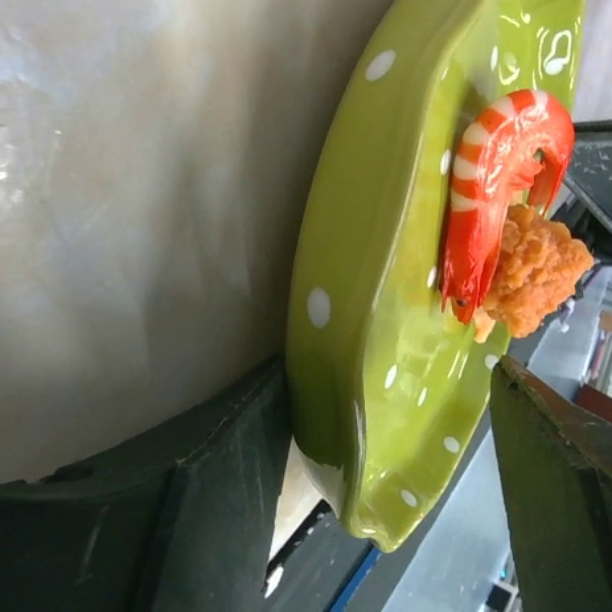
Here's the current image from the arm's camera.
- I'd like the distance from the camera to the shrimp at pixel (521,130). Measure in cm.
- 13.8cm
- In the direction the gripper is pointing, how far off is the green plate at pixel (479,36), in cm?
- 4.0cm
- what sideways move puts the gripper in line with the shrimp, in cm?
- right: 3.3cm
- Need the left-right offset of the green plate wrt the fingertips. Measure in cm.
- right: 2.0cm
